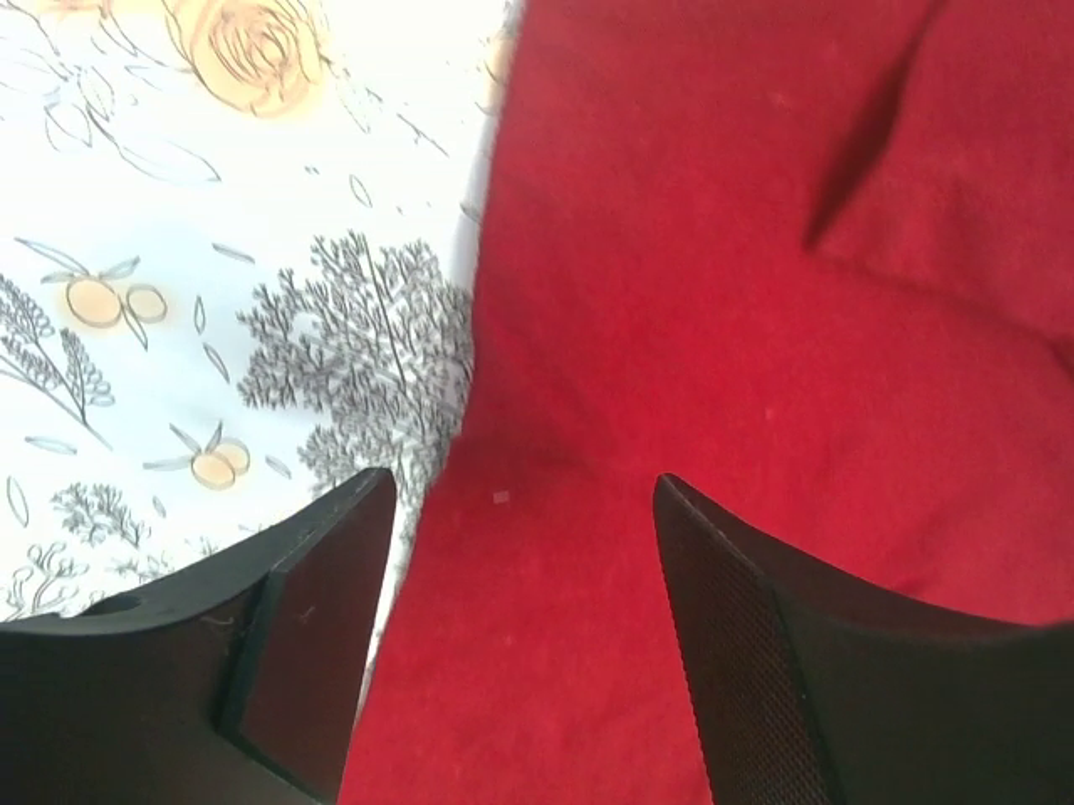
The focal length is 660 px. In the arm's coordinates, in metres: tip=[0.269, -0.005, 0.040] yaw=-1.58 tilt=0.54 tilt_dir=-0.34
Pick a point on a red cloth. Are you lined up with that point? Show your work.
Red cloth: at (878, 420)
Where the gripper would land: (499, 439)
Error right in the picture ≈ 0.111 m
Error up in the picture ≈ -0.001 m
Picture right, in the arm's axes = (cos(yaw), sin(yaw)) = (cos(-1.58), sin(-1.58)) = (-0.009, -1.000)
Picture up, in the arm's axes = (-sin(yaw), cos(yaw)) = (1.000, -0.009)
Move = error right · picture right + error up · picture up = 0.111 · (-0.009, -1.000) + (-0.001) · (1.000, -0.009) = (-0.002, -0.111) m
Target = tip + move = (0.269, -0.005) + (-0.002, -0.111) = (0.267, -0.116) m
Distance to move = √((-0.002)² + (-0.111)²) = 0.111 m
Lined up (within 0.02 m)? 0.111 ≥ 0.02, so no
